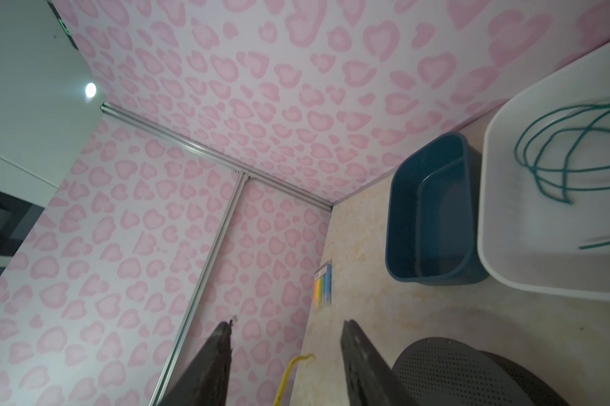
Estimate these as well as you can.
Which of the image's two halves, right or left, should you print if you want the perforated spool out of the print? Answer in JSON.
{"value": "left"}
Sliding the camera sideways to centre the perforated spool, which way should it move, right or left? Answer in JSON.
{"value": "right"}
